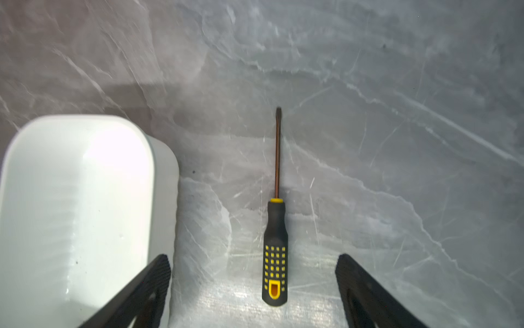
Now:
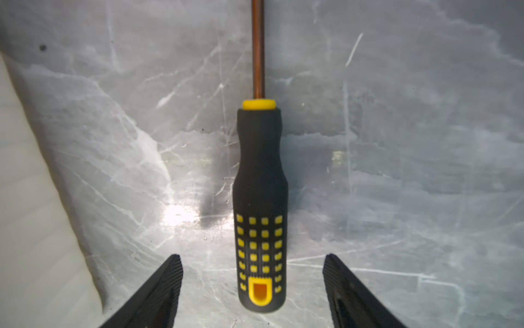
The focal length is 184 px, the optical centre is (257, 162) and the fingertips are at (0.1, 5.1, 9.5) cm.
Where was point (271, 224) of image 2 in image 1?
[280, 250]
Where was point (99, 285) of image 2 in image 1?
[170, 303]
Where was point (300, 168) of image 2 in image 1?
[293, 230]
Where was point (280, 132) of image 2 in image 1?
[284, 212]
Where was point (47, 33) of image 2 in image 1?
[197, 167]
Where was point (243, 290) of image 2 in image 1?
[265, 289]
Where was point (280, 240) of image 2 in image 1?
[284, 260]
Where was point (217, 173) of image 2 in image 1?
[255, 230]
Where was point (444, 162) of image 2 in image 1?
[358, 231]
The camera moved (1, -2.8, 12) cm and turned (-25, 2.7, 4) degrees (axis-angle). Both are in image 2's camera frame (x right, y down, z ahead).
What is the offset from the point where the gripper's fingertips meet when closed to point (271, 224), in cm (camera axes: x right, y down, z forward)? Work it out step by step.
Match in image 1: (280, 250)
Lens distortion: small, but non-square pixels can throw off triangulation
Estimated depth: about 7.5 cm
Right of the camera = (x - centre x) * depth / focal length = (271 - 257) * 7.5 / 184 = 0.6 cm
Down from the camera = (y - centre y) * depth / focal length = (224 - 162) * 7.5 / 184 = 2.5 cm
Offset = (right, down, depth) - fingertips = (0.6, 2.5, 7.5) - (0.1, 5.1, 9.5) = (0.5, -2.6, -2.0) cm
Between the fingers? no
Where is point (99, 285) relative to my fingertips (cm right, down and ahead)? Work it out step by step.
Match in image 1: (170, 303)
Lens distortion: small
With the camera's turn undone = (170, 303) rotated by (25, -2.7, -4) degrees = (183, 209)
Disparity in x = 183 - 99 = 84 px
Pixels from centre = 183 - 257 = -74 px
Depth = (focal length * move right - pixels from centre * move ahead) / disparity = (184 * 1 - (-74) * 12) / 84 = (184 - (-888)) / 84 = 1072 / 84 = 12.8 cm
Right of the camera: about -11.1 cm
Down from the camera: about 8.0 cm
Offset = (right, down, depth) - fingertips = (-11.1, 8.0, 12.8) - (0.1, 5.1, 9.5) = (-11.2, 2.9, 3.3) cm
Between the fingers? no
